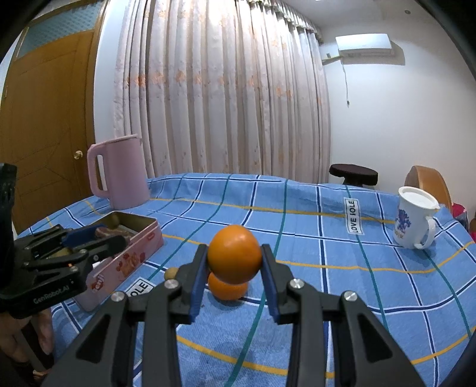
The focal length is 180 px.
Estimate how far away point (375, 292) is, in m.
0.156
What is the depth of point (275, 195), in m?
0.412
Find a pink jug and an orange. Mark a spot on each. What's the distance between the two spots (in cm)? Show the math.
Pink jug: at (124, 167), depth ≈ 45.5 cm
Orange: at (233, 254), depth ≈ 9.9 cm
Gap in the image plane ≈ 34.0 cm
Depth gap = 45.5 - 9.9 = 35.6 cm
Distance = √(gap in the image plane² + depth gap²) = √(34.0² + 35.6²) = 49.2 cm
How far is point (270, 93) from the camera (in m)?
1.440
